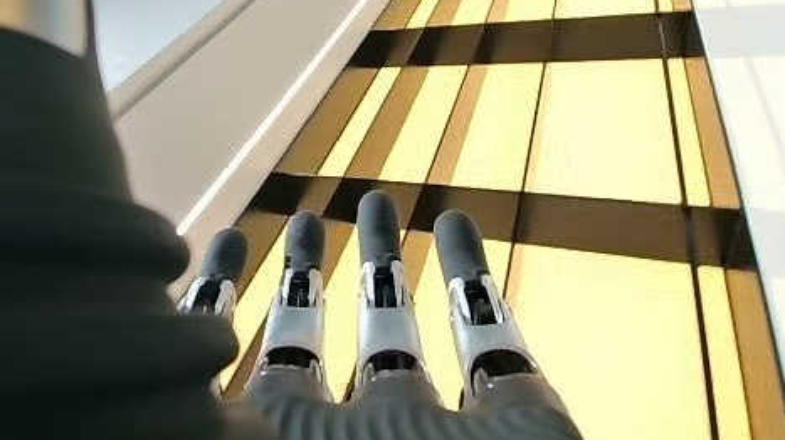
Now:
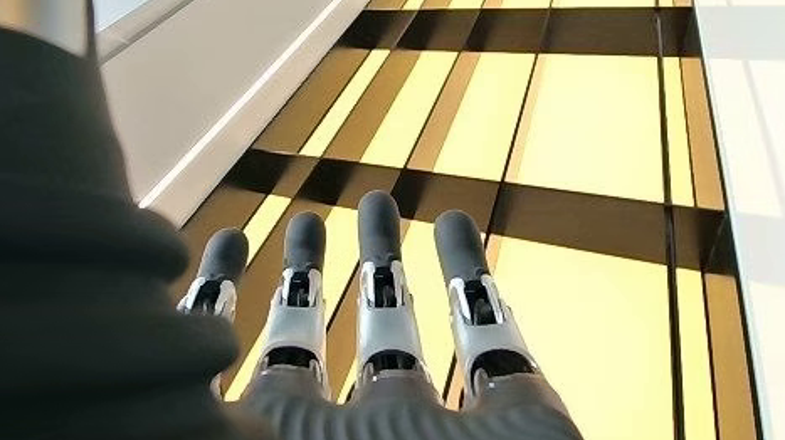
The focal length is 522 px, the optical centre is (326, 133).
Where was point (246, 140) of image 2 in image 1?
[268, 164]
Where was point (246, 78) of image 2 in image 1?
[264, 105]
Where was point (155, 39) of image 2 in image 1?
[180, 76]
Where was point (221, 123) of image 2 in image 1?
[243, 150]
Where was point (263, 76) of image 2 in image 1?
[279, 102]
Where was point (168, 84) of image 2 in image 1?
[194, 118]
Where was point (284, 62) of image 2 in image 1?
[299, 87]
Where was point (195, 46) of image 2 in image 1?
[216, 79]
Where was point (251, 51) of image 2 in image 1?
[267, 79]
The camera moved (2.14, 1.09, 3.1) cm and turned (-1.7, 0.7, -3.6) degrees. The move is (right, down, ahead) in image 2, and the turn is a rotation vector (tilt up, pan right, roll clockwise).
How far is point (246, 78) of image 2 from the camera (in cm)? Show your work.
Match in image 1: (264, 105)
Lens distortion: small
With the camera's turn undone = (264, 105) rotated by (1.7, -0.7, 3.6) degrees = (260, 85)
Disparity in x = 260 - 246 = 14 px
Pixels from centre = 260 - 326 = -66 px
Depth = (focal length * move right - pixels from centre * move ahead) / disparity = (522 * 2.14 - (-66) * 3.1) / 14 = (1117.08 - (-204.6)) / 14 = 1321.68 / 14 = 94.4 cm
